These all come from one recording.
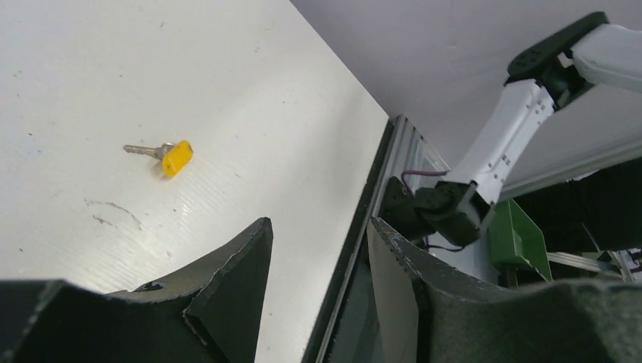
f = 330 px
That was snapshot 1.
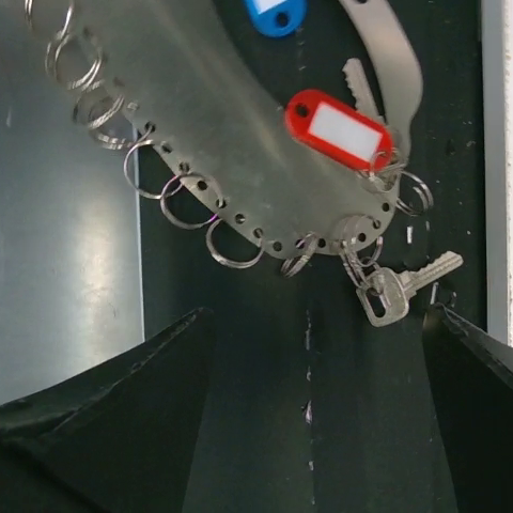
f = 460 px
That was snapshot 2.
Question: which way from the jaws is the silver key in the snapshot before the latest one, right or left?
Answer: left

